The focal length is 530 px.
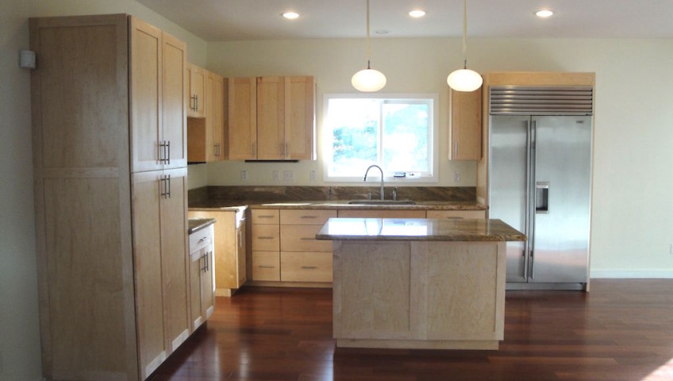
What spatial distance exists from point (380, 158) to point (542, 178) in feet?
5.41

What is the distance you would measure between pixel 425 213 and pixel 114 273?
301 centimetres

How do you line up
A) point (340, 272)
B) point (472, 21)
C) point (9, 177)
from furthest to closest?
point (472, 21) → point (340, 272) → point (9, 177)

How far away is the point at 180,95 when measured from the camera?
142 inches

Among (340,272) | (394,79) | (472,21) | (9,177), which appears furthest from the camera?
(394,79)

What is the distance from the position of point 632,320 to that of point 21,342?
14.2 feet

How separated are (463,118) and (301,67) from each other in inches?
69.9

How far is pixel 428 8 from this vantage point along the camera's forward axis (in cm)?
437

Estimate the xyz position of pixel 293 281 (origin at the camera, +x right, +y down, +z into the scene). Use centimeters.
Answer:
(-43, 90, 530)

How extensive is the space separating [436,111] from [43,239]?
394 centimetres

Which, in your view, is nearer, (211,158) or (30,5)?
(30,5)

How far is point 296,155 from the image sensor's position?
17.9 ft

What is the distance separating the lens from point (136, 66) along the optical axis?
293 cm

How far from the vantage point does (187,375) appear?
3.29 meters

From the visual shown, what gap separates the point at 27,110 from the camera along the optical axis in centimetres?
291

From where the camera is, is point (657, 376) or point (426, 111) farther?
point (426, 111)

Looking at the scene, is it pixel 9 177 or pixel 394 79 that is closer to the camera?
pixel 9 177

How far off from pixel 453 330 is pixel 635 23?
3.37m

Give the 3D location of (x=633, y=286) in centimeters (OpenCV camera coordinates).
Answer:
(299, 96, 538)

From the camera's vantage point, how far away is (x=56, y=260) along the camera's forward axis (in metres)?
2.99

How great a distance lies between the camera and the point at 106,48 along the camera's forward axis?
2.88 metres

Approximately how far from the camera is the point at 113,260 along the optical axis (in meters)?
2.97

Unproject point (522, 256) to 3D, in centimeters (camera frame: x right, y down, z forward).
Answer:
(180, 64, 515)
